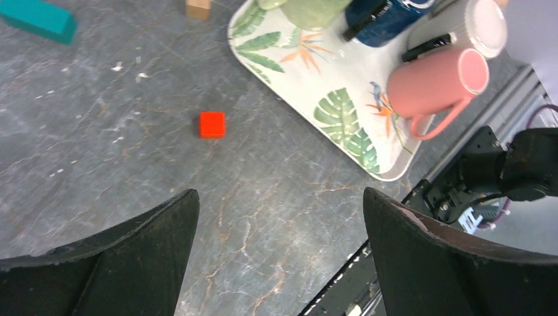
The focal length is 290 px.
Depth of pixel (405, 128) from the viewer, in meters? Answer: 0.428 m.
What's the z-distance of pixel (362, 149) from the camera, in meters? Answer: 0.398 m.
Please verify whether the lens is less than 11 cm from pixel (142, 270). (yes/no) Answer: Yes.
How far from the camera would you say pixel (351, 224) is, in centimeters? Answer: 38.5 cm.
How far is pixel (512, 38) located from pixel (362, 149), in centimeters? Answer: 44.3 cm.
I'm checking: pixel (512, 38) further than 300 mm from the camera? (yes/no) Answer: Yes.
